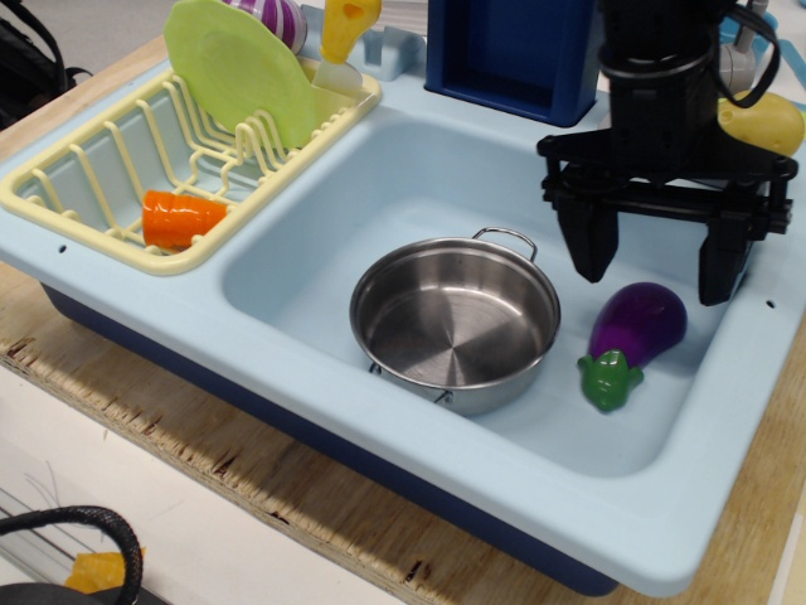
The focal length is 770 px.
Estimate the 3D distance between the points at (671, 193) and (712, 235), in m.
0.025
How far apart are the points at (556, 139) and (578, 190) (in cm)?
2.6
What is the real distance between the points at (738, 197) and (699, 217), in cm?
1.9
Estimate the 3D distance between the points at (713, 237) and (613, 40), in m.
0.087
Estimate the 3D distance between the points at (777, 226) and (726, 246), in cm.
2.0
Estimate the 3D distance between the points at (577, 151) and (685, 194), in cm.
4.7
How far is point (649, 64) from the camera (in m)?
0.270
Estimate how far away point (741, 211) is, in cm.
29.2
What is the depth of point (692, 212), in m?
0.312
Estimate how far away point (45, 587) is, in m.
0.266
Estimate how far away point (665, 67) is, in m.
0.266
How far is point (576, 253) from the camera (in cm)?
34.9
